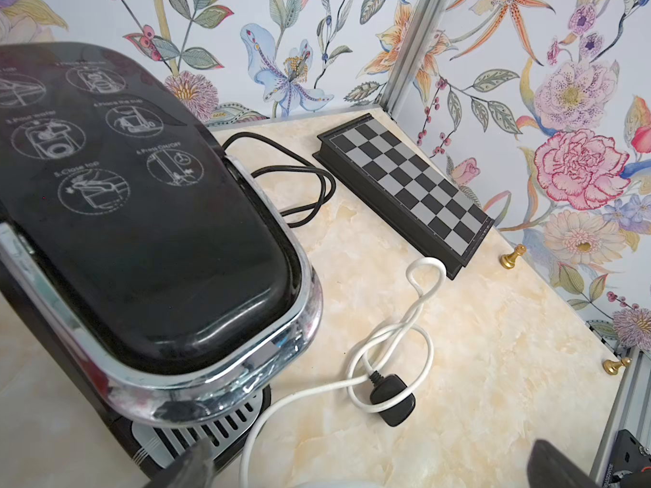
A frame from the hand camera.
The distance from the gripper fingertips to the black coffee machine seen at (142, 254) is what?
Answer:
10.8 centimeters
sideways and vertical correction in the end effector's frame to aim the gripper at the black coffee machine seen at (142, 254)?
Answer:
left by 8.7 centimeters; up by 4.0 centimeters
